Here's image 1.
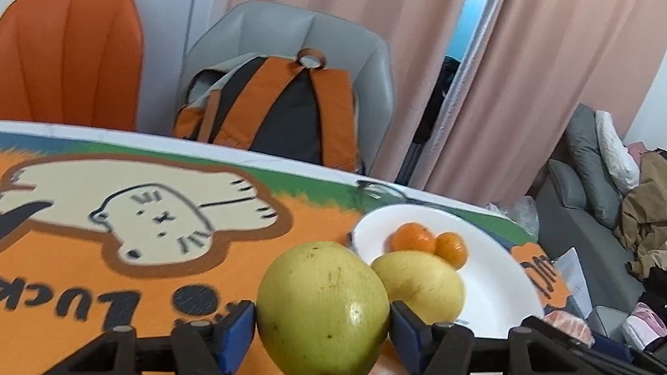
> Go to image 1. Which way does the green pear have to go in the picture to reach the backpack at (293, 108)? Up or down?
up
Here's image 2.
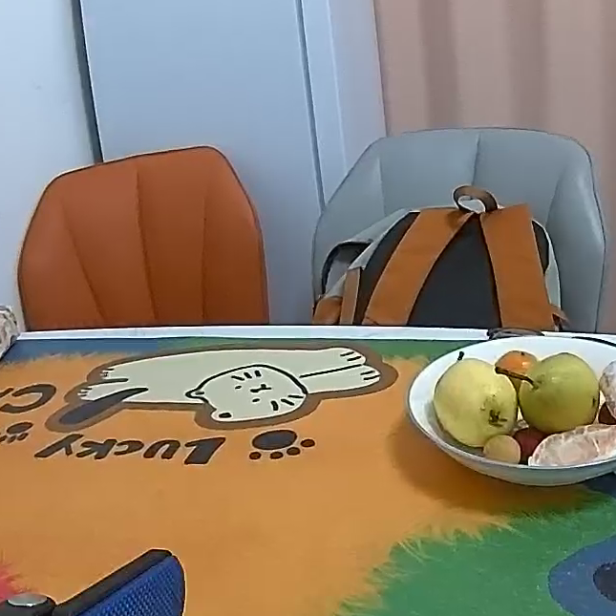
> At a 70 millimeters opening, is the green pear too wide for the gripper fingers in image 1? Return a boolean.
False
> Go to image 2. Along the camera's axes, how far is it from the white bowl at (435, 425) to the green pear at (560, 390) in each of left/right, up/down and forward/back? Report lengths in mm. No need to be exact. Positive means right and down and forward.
(85, -26, -42)
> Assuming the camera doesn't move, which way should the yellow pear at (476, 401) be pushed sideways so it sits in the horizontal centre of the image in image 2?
left
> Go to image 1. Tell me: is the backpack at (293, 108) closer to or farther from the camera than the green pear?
farther
